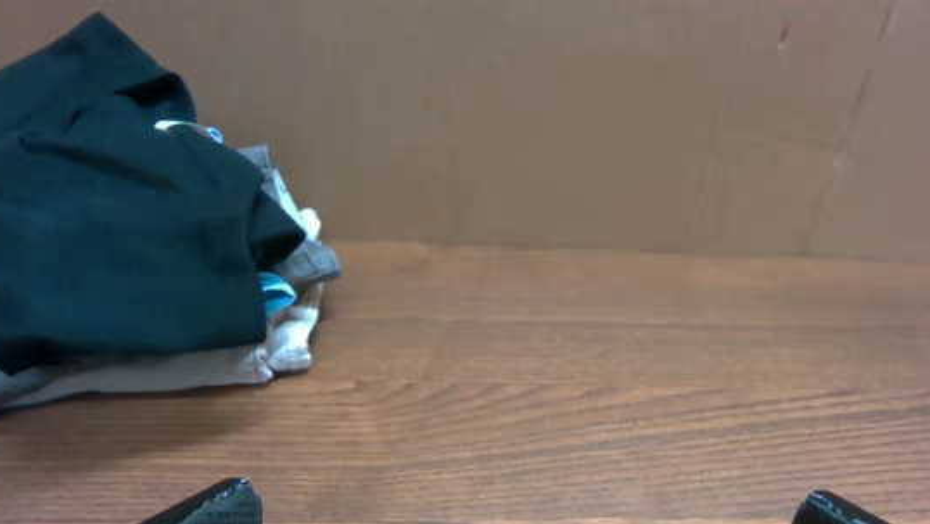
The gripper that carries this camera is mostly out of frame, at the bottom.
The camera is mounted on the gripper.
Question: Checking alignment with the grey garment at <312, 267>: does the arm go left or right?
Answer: left

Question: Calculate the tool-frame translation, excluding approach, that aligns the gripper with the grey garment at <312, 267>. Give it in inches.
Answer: left 6.3 inches, then down 3.0 inches

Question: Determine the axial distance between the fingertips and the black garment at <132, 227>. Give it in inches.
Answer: 8.8 inches

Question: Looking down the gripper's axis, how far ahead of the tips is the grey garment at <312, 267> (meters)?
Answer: 0.308 meters

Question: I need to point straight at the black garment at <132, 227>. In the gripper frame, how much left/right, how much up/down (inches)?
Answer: left 8.6 inches, then down 0.8 inches

